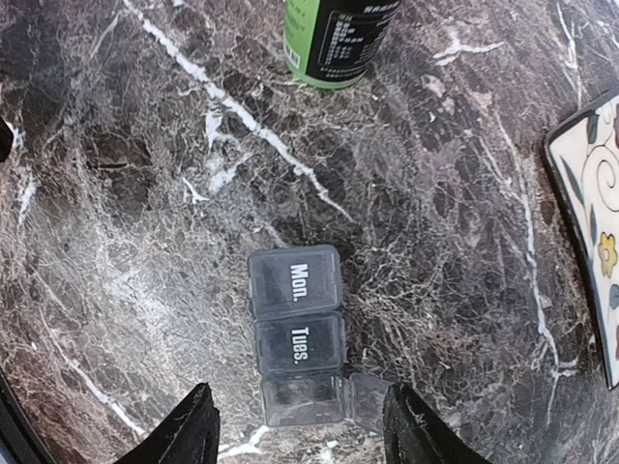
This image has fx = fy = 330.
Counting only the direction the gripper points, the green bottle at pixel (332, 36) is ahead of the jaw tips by 8.0 centimeters.
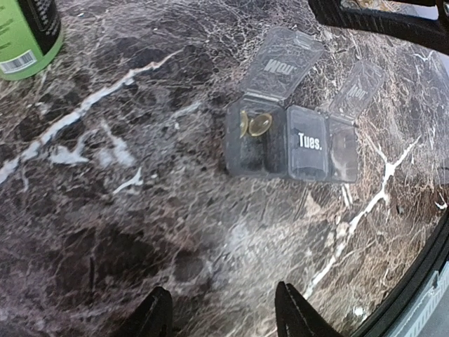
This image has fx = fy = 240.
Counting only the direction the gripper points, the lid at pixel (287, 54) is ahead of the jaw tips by 4.3 centimeters.
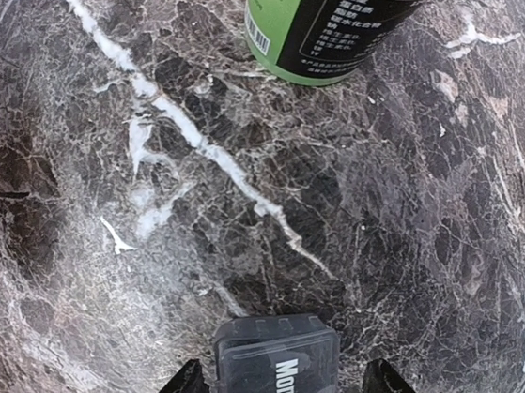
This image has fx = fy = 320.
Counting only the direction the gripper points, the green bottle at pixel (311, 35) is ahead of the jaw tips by 2.7 centimeters.
